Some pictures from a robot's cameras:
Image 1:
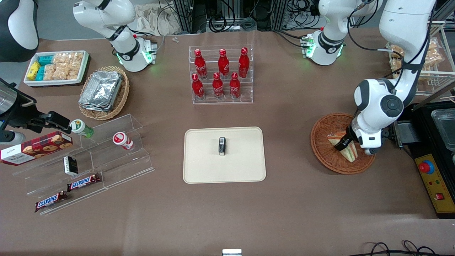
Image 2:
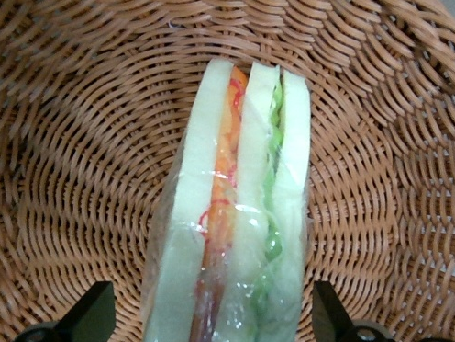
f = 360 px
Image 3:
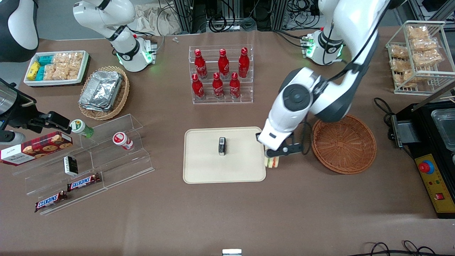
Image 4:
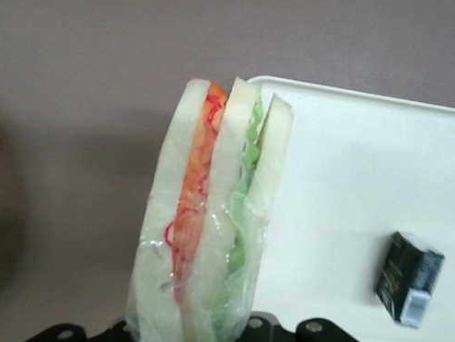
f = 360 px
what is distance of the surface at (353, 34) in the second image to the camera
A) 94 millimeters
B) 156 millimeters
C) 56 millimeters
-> B
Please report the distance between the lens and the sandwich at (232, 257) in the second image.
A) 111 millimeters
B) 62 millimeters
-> A
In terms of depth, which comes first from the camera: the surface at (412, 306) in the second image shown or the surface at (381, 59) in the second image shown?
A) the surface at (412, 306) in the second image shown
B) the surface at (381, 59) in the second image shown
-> B
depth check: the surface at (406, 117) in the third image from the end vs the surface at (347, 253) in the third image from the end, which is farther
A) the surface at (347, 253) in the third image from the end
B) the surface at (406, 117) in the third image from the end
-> A
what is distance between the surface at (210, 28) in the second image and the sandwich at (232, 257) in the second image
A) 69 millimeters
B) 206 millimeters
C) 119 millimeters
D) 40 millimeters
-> C
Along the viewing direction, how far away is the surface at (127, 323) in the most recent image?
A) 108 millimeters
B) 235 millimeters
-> A
